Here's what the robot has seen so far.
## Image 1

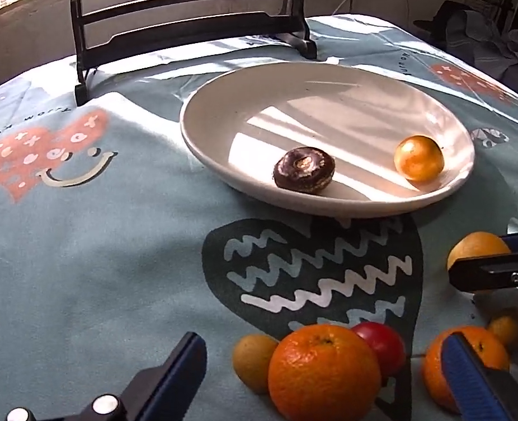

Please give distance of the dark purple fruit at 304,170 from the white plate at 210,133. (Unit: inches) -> 4.0 inches
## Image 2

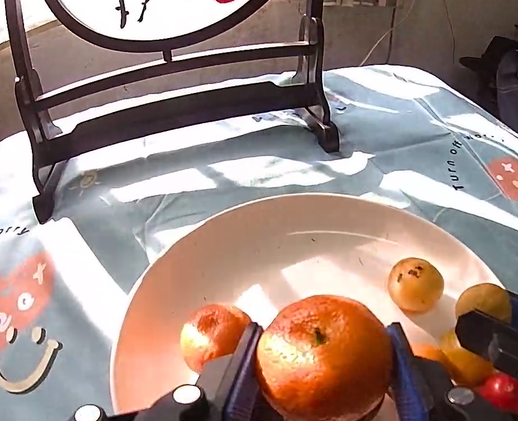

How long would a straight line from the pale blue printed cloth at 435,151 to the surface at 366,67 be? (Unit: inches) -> 12.0 inches
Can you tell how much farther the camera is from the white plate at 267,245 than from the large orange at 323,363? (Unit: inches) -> 6.9 inches
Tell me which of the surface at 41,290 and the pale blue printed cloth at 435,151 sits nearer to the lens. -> The surface at 41,290
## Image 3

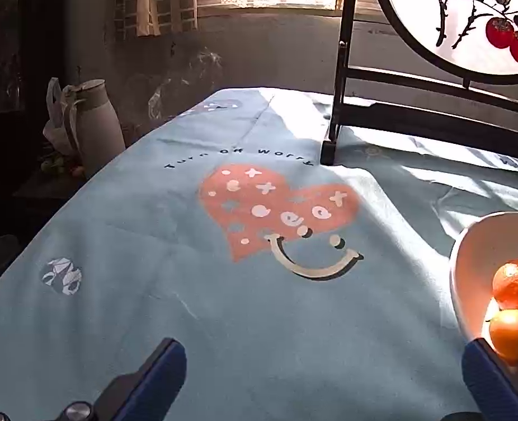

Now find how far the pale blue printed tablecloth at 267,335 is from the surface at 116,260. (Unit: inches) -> 5.6 inches
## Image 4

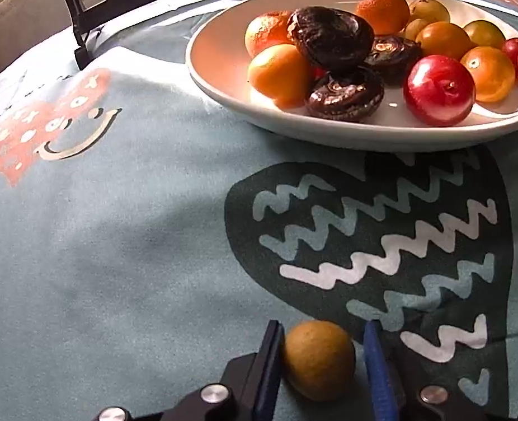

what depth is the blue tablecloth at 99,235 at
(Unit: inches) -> 6.8 inches
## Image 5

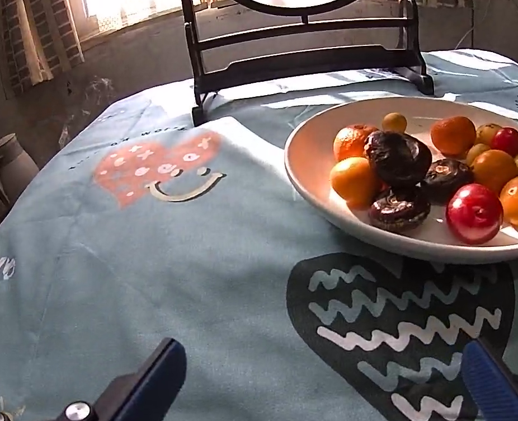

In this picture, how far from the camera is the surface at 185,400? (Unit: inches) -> 6.3 inches
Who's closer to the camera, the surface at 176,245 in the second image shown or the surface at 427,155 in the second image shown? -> The surface at 176,245 in the second image shown
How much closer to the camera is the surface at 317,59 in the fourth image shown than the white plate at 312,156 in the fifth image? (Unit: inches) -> 5.2 inches
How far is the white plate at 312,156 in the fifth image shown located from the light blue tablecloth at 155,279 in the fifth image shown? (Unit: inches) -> 6.5 inches
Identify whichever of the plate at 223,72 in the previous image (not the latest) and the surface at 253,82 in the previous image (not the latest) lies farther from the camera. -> The plate at 223,72 in the previous image (not the latest)
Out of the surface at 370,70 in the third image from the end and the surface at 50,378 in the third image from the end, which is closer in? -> The surface at 50,378 in the third image from the end
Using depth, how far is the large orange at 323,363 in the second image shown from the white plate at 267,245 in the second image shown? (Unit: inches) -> 6.9 inches
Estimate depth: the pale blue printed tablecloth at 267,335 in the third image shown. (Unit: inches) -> 8.5 inches
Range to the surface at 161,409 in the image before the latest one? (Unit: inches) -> 4.5 inches
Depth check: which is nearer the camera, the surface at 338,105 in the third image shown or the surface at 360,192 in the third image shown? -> The surface at 360,192 in the third image shown
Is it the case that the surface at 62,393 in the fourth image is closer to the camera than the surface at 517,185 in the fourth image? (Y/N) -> Y
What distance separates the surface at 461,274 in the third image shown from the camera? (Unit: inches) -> 8.5 inches
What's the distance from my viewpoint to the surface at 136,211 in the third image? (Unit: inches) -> 12.5 inches
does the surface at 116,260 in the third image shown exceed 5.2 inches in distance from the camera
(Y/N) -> Y
